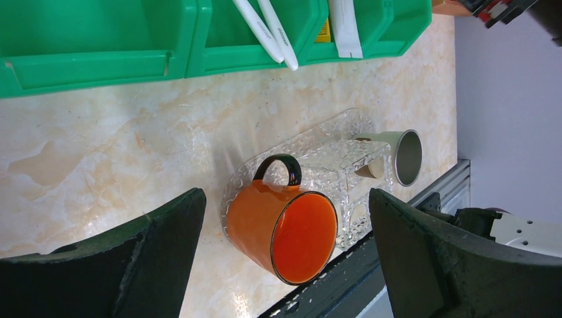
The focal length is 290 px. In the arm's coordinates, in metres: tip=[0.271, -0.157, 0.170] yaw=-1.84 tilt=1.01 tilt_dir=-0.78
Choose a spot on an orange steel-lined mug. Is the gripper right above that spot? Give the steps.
Orange steel-lined mug: pixel (283, 208)
Where the gripper would land: (183, 173)
Gap right in the picture ≈ 0.058 m
Gap up in the picture ≈ -0.026 m
Picture right, in the arm's axes = (cos(yaw), sin(yaw)) = (cos(-1.84), sin(-1.84)) = (-0.266, -0.964)
Picture up, in the arm's axes = (-sin(yaw), cos(yaw)) = (0.964, -0.266)
Move = gap right × picture right + gap up × picture up = 0.058 × (-0.266, -0.964) + (-0.026) × (0.964, -0.266) = (-0.040, -0.049) m
Target = tip + move = (0.271, -0.157) + (-0.040, -0.049) = (0.231, -0.206) m
Length of the move = √((-0.040)² + (-0.049)²) = 0.063 m
Lined up (within 0.02 m)? 0.063 ≥ 0.02, so no
